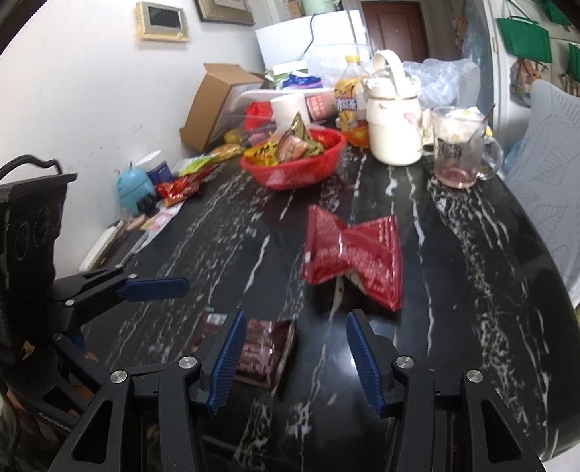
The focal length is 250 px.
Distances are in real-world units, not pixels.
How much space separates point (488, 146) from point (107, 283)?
570mm

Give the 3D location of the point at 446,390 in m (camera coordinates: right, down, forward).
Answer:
(0.052, 0.051, 0.058)

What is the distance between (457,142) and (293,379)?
1.090 feet

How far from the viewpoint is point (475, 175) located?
0.276 meters

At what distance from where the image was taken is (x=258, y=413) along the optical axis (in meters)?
0.147

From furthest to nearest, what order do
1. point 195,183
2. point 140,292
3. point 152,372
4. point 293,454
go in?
point 195,183, point 140,292, point 293,454, point 152,372

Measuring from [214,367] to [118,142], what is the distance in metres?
0.613

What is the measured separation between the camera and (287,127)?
0.476 m

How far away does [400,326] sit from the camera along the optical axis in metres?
0.176

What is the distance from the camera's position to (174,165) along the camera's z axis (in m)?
0.648

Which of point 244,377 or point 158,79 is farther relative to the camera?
point 158,79

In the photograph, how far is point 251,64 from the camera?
1035mm

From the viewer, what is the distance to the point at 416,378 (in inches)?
2.46

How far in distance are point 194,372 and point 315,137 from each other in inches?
14.71

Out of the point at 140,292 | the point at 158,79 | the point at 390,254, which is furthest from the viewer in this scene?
the point at 158,79

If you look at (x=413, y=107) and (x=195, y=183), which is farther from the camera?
(x=195, y=183)

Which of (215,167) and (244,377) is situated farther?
(215,167)

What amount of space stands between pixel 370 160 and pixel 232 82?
1.396 feet

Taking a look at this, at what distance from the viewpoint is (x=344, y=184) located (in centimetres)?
37.0

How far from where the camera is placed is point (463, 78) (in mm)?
426

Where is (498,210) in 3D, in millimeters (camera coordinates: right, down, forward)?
(279, -39, 241)

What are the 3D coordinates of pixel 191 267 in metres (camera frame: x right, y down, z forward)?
(-0.130, 0.040, 0.303)

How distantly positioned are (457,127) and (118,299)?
0.401 metres
